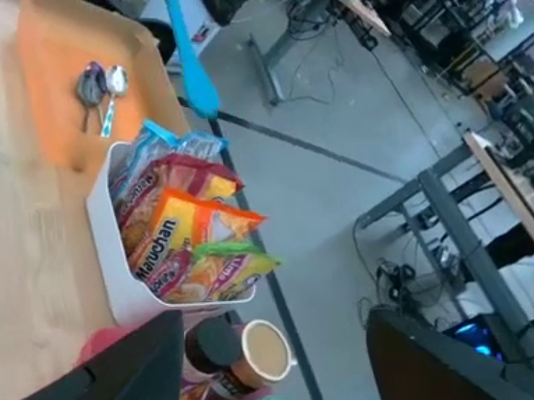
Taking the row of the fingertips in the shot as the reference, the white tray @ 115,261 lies above it.
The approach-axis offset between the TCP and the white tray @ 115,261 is 326 millimeters.
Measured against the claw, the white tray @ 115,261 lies left.
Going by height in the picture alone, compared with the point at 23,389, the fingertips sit higher.
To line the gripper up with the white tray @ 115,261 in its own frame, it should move 128 millimeters to the left and 115 millimeters down.
